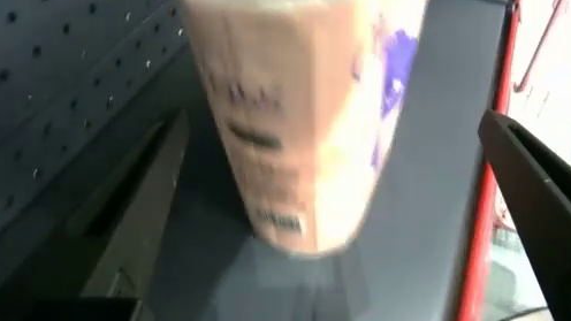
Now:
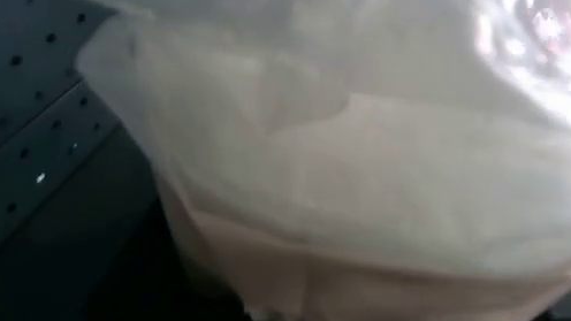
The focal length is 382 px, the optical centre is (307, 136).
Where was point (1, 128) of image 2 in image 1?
[126, 23]
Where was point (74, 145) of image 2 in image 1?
[166, 46]
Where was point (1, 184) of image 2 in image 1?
[125, 64]
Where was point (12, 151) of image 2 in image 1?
[132, 41]
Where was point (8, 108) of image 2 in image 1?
[131, 8]
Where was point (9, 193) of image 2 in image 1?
[129, 72]
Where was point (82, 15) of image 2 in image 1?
out of view
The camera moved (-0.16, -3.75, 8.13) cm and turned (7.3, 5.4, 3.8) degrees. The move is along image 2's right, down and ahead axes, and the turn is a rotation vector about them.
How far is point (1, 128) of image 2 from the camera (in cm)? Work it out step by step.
Same point in image 1: (126, 23)
Lens distortion: small
Corrected for the turn = (126, 23) rotated by (-7.3, -5.4, -3.8) degrees = (80, 83)
Shift in x = 80 - 1 = 79 px
Pixels from centre = 80 - 307 = -227 px
Depth = (focal length · move right - pixels from centre · move ahead) / shift = (382 · (-0.16) - (-227) · 8.13) / 79 = (-61.12 - (-1845.51)) / 79 = 1784.39 / 79 = 22.6 cm
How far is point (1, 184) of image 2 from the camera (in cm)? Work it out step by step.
Same point in image 1: (125, 64)
Lens distortion: small
Corrected for the turn = (125, 64) rotated by (-7.3, -5.4, -3.8) degrees = (79, 125)
Shift in x = 79 - 1 = 78 px
Pixels from centre = 79 - 307 = -228 px
Depth = (focal length · move right - pixels from centre · move ahead) / shift = (382 · (-0.16) - (-228) · 8.13) / 78 = (-61.12 - (-1853.64)) / 78 = 1792.52 / 78 = 23.0 cm
